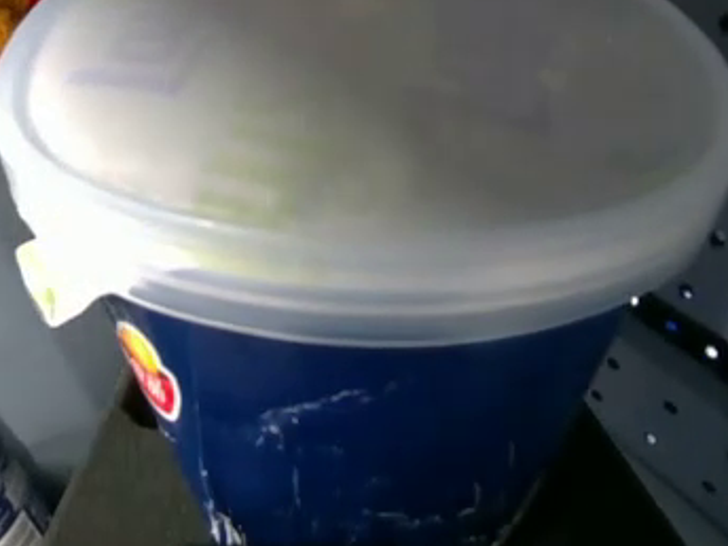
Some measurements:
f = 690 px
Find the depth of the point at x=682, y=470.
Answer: 29.2 cm
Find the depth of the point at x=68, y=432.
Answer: 29.6 cm
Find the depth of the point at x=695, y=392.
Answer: 27.8 cm
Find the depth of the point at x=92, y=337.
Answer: 33.1 cm
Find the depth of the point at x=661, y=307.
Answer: 28.5 cm
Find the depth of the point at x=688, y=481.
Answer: 29.2 cm
